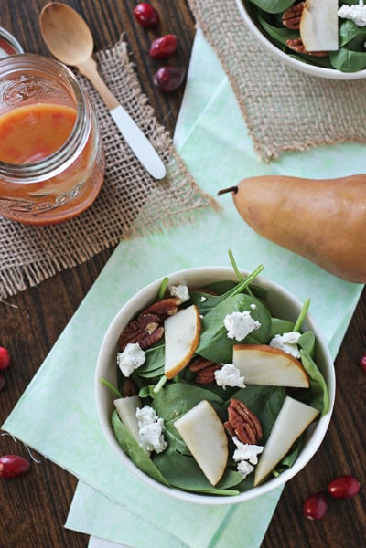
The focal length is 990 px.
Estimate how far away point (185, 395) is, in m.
0.61
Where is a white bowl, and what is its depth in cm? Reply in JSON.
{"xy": [276, 307], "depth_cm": 65.8}
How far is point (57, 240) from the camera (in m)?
0.72
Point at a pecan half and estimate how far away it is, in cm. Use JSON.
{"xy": [242, 423], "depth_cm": 60.3}
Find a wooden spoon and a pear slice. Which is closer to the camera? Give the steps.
Wooden spoon: at (80, 57), depth ≈ 72.8 cm
Pear slice: at (284, 435), depth ≈ 61.2 cm
Comparison: 61.2 < 72.8
Answer: pear slice
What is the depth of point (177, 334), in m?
0.62
